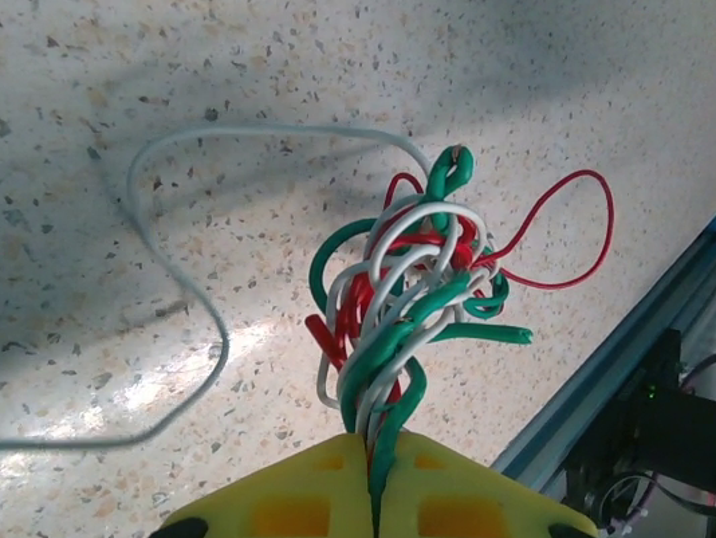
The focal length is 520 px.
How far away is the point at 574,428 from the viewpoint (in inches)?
12.87

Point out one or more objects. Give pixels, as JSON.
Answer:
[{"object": "cables", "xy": [410, 287]}]

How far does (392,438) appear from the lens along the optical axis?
0.080m

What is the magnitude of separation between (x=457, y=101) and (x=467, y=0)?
38 mm

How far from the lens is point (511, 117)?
0.753 ft

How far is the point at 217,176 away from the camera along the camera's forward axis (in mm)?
137

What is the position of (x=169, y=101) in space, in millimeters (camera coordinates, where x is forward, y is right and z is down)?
(126, -45, -40)

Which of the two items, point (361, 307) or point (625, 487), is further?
point (625, 487)

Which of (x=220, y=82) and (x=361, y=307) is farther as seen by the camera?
(x=220, y=82)

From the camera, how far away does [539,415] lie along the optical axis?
11.46 inches

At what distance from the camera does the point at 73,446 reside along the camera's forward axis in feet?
0.399

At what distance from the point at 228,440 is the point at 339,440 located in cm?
7.6

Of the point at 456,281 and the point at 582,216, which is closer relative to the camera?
the point at 456,281

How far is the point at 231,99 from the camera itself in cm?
13.7

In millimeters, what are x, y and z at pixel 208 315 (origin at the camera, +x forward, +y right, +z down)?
(141, -40, 13)

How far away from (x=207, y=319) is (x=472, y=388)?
0.460 feet

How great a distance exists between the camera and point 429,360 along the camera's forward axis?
21.2 centimetres

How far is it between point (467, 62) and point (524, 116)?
0.049 metres
